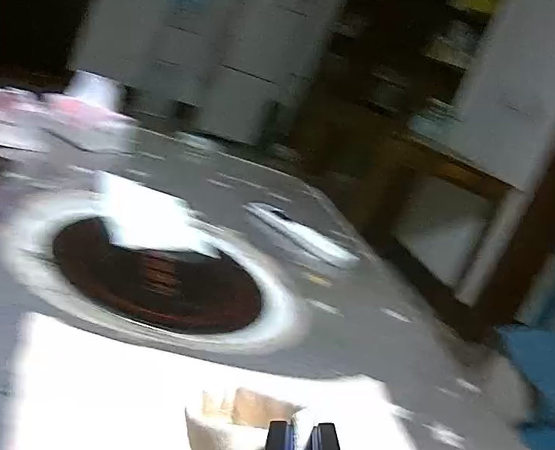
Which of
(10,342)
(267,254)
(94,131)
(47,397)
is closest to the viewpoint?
(47,397)

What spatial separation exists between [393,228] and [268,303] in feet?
9.638

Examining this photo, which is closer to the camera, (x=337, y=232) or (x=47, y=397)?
(x=47, y=397)

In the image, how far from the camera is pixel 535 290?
273.3cm

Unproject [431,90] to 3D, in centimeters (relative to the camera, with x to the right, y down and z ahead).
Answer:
(98.5, -89.7, 355.9)

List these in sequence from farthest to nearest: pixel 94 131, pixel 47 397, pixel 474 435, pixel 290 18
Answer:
1. pixel 290 18
2. pixel 94 131
3. pixel 474 435
4. pixel 47 397

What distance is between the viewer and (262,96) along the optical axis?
187.56 inches

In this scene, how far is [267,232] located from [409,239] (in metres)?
2.584

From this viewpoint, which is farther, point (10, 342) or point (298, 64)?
point (298, 64)

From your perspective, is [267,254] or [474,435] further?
[267,254]

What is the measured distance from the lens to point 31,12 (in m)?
4.253

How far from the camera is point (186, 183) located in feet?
2.832

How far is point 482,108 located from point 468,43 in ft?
2.107

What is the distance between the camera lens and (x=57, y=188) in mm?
653

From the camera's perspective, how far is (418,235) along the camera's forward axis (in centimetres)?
318.8

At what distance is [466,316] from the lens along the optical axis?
264.9cm

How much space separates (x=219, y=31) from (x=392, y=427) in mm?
4746

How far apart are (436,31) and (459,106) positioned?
0.857m

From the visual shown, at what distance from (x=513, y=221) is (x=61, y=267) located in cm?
242.2

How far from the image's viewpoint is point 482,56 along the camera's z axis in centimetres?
301.9

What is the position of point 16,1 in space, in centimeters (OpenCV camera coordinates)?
(-217.6, -192.5, 417.6)

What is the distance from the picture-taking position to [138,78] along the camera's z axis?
4716 mm

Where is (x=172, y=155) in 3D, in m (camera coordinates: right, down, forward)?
(-0.184, -0.125, 0.988)
